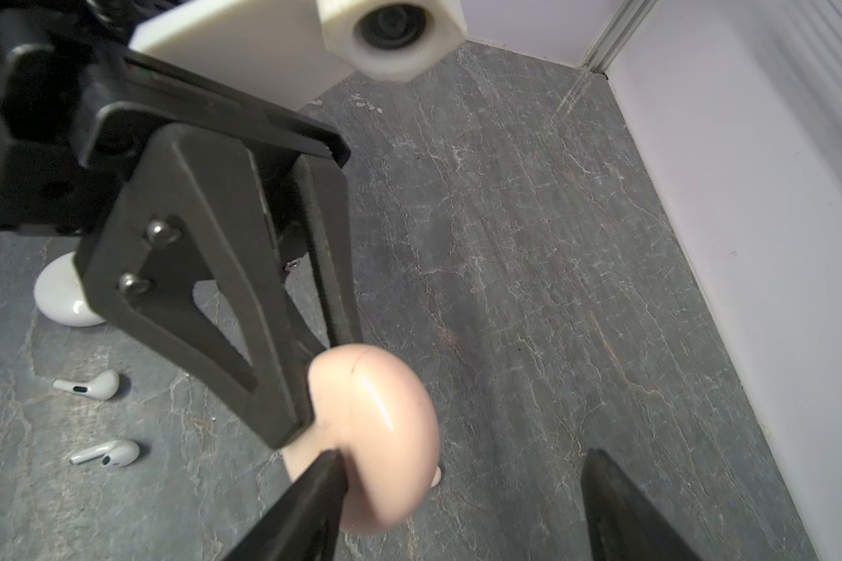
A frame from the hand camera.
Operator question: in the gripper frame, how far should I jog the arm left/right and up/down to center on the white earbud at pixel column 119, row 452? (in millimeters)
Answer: left: 199; down: 96
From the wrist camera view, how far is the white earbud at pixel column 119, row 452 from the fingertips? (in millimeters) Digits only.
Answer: 235
